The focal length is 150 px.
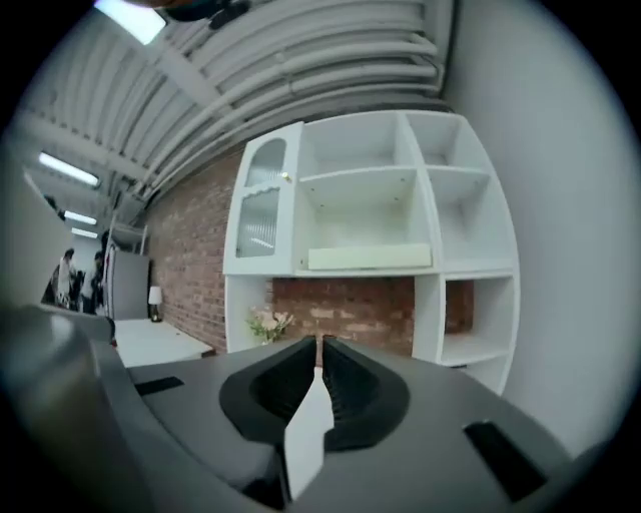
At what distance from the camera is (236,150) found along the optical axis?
1193 millimetres

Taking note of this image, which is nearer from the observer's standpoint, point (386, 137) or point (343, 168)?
point (386, 137)

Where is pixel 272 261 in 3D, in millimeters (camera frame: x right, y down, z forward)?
(-147, 13, 449)

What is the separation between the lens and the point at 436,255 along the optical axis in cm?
33.6

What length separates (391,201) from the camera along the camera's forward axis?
23.38 inches

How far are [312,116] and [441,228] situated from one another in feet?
4.232

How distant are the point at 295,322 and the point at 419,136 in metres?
1.092

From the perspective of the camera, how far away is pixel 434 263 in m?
0.334

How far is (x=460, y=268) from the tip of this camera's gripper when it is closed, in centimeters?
42.3

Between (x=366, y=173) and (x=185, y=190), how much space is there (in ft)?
6.782

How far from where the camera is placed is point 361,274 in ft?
1.265

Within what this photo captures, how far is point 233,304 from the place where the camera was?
1.758 ft

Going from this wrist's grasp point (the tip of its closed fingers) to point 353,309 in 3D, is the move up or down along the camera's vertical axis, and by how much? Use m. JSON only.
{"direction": "down", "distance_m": 0.189}

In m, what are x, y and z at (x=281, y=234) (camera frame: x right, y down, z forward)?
(-0.120, -0.067, 0.453)

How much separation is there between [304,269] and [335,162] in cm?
61.1

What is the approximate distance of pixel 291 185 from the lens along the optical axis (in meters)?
0.473

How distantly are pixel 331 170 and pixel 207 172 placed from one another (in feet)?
4.748

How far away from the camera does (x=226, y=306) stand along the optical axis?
1.656 feet

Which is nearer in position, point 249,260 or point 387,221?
point 249,260

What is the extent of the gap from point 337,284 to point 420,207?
18.58 inches

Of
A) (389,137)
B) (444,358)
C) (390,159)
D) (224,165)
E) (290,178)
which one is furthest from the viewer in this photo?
(224,165)

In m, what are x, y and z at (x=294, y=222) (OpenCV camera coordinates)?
(-0.080, -0.104, 0.455)

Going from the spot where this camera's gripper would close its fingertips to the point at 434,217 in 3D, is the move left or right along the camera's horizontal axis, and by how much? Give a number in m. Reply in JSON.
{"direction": "right", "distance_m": 0.318}

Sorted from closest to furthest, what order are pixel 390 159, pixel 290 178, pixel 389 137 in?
pixel 290 178 → pixel 389 137 → pixel 390 159

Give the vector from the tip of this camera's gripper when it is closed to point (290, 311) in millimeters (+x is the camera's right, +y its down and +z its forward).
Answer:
(-149, 230, 646)

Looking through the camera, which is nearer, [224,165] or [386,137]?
[386,137]

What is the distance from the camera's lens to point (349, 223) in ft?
2.177
